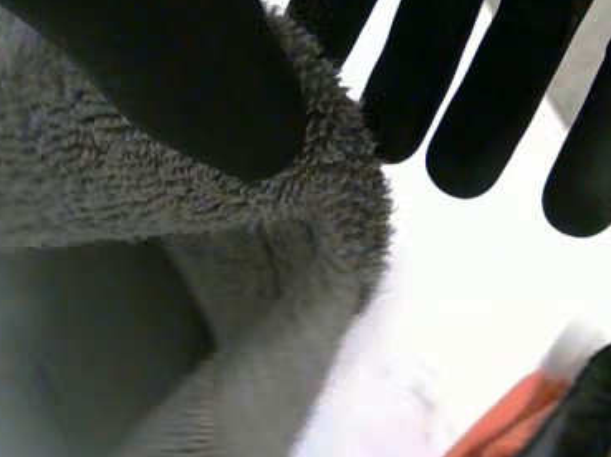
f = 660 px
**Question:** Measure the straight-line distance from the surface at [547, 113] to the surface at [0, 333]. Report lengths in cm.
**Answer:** 52.8 centimeters

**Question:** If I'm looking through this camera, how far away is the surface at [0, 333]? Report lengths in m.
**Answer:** 0.238 meters

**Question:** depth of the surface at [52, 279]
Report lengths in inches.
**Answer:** 10.1 inches

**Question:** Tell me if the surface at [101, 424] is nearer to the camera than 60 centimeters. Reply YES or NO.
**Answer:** YES

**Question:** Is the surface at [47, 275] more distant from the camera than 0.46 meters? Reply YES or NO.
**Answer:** NO

